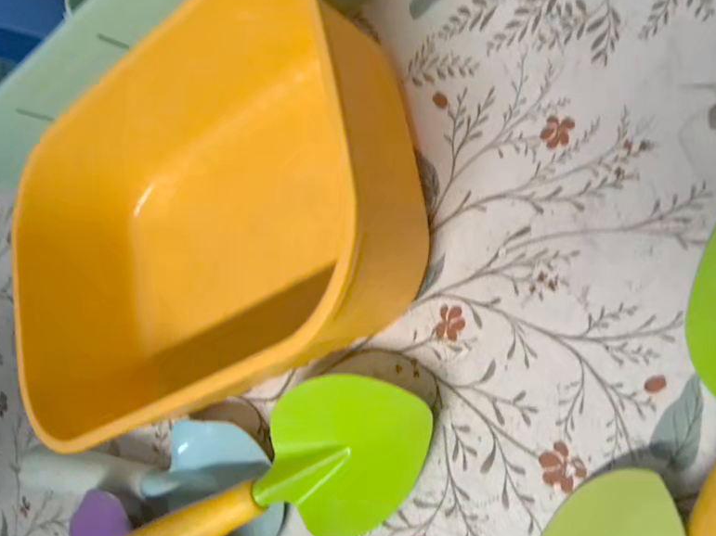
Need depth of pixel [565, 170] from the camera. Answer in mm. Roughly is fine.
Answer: 249mm
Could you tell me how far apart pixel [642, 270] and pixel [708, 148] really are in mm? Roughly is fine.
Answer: 49mm
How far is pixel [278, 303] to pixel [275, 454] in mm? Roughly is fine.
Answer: 74mm
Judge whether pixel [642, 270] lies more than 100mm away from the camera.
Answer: Yes
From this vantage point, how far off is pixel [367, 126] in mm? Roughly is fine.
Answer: 263mm
